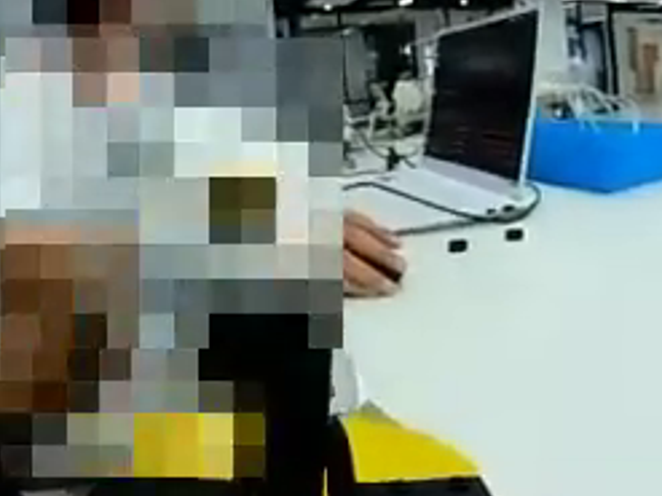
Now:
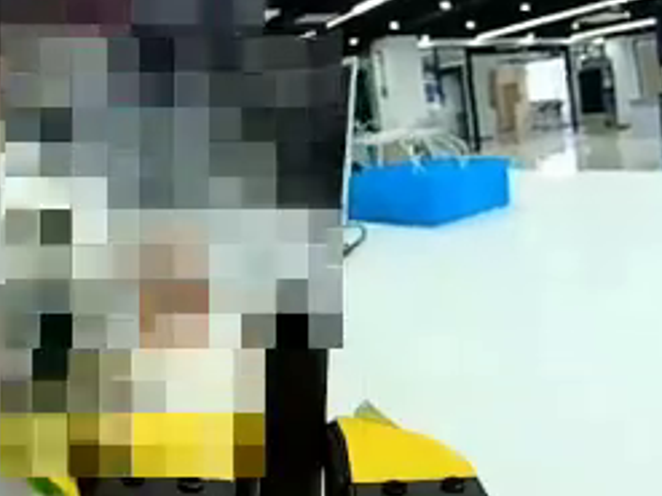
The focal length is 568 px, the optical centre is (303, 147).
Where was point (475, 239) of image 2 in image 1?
[642, 212]
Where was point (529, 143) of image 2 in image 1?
out of view
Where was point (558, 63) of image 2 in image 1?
out of view
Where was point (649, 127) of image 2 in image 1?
out of view
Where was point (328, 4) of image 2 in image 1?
out of view
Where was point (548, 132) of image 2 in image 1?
out of view
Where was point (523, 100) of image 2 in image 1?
out of view
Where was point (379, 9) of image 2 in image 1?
out of view
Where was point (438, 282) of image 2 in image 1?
[615, 259]
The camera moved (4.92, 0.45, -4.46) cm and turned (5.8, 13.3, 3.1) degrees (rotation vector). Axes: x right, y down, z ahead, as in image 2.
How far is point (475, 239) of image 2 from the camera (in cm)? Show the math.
Match in image 1: (642, 212)
Lens distortion: too large to triangulate
Depth ≈ 73.1 cm
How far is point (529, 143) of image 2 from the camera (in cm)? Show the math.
Match in image 1: out of view, so can't triangulate
Depth ≈ 474.6 cm
